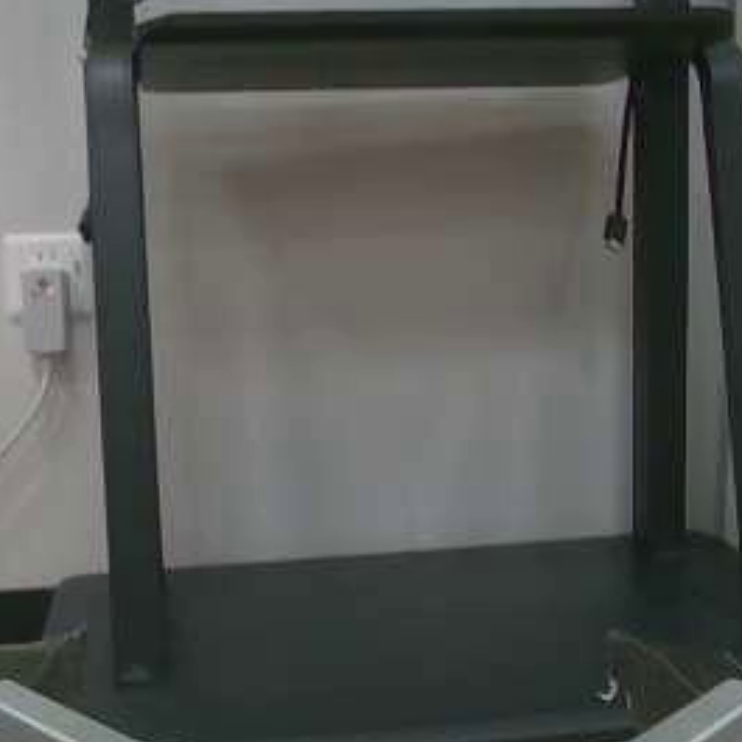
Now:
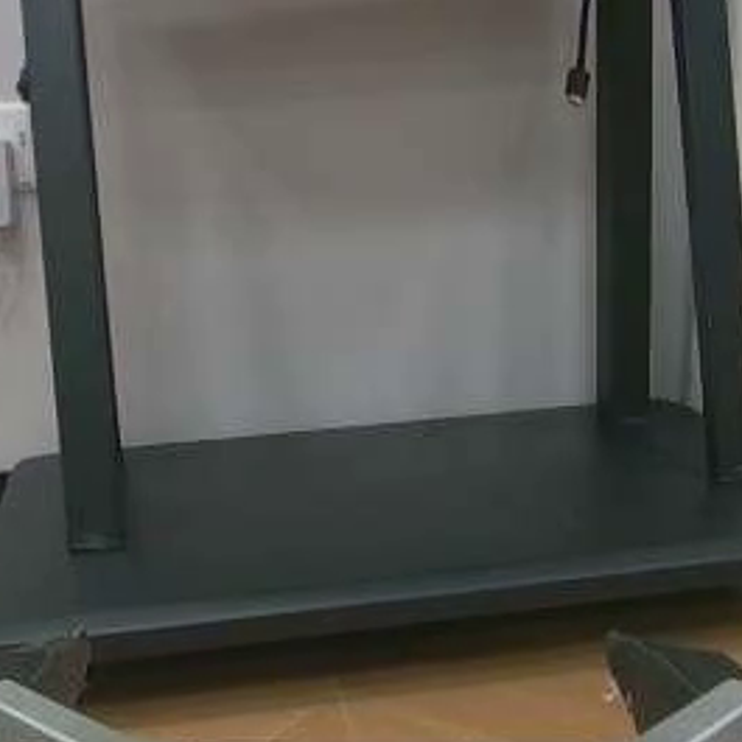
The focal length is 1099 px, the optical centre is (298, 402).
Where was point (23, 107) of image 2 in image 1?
[82, 241]
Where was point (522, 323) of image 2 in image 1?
[558, 452]
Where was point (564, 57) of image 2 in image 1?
[602, 203]
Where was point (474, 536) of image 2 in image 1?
[514, 678]
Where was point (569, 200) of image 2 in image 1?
[606, 333]
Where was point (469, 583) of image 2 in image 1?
[509, 730]
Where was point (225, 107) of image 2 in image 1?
[273, 241]
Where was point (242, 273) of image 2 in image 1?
[285, 399]
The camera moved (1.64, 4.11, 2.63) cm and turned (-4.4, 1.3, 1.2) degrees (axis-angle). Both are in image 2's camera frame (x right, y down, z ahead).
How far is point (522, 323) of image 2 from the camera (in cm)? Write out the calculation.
Same point in image 1: (558, 452)
Lens distortion: small
Corrected for the turn = (558, 452) rotated by (4.4, -1.3, -1.2) degrees = (532, 362)
Parallax in y = 362 - 323 = 39 px
Pixels from centre = 362 - 402 = -40 px
Depth = (focal length × move down - pixels from centre × move ahead) / parallax = (1099 × 4.11 - (-40) × 2.63) / 39 = (4516.89 - (-105.2)) / 39 = 4622.09 / 39 = 118.5 cm
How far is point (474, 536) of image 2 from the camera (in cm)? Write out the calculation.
Same point in image 1: (514, 678)
Lens distortion: small
Corrected for the turn = (514, 678) rotated by (4.4, -1.3, -1.2) degrees = (490, 585)
Parallax in y = 585 - 536 = 49 px
Pixels from centre = 585 - 402 = 183 px
Depth = (focal length × move down - pixels from centre × move ahead) / parallax = (1099 × 4.11 - 183 × 2.63) / 49 = (4516.89 - 481.29) / 49 = 4035.6 / 49 = 82.4 cm
